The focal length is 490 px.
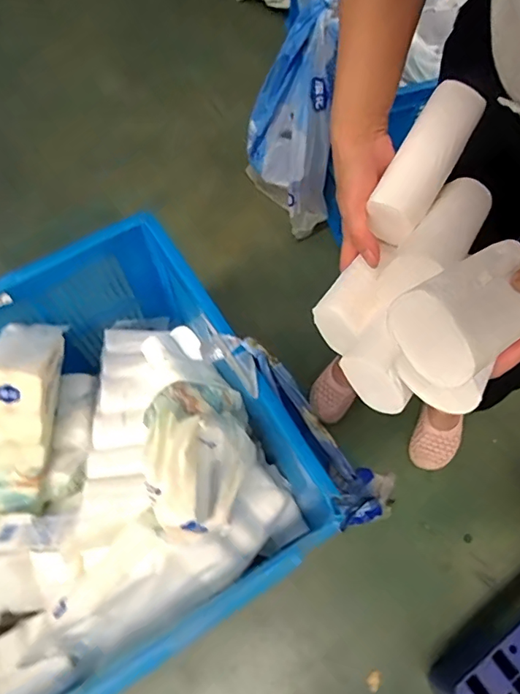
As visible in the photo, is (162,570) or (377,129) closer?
(377,129)

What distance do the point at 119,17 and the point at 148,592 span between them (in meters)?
1.79

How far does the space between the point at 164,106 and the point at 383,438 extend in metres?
1.29

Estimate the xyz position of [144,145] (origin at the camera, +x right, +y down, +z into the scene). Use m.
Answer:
(-0.358, -0.624, 1.508)

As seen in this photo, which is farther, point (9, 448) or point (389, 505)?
point (389, 505)

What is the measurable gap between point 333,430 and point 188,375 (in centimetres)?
43.0

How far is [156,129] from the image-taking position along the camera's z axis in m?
1.58

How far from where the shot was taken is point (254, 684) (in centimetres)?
92.8

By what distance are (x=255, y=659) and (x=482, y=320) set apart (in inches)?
35.83

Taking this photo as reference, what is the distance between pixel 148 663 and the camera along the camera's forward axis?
1.792 feet

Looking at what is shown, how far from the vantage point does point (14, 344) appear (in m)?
0.74

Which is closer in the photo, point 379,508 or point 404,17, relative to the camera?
point 404,17

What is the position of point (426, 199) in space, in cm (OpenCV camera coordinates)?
(13.9, -12.3, 40.7)

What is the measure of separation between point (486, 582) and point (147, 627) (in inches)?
26.56

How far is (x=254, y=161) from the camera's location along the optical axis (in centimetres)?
130.4

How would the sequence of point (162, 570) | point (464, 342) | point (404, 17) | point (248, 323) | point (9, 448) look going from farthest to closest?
point (248, 323) > point (9, 448) > point (162, 570) > point (404, 17) > point (464, 342)

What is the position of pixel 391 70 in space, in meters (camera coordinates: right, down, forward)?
(0.107, -0.225, 0.398)

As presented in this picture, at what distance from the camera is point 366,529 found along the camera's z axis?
1045mm

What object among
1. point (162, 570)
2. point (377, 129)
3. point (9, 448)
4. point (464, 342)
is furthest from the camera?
point (9, 448)

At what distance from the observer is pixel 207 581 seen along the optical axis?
69.7 centimetres

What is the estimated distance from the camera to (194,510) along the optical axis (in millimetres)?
618

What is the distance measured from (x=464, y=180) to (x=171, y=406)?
0.45 meters

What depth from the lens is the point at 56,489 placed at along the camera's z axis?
2.770 feet
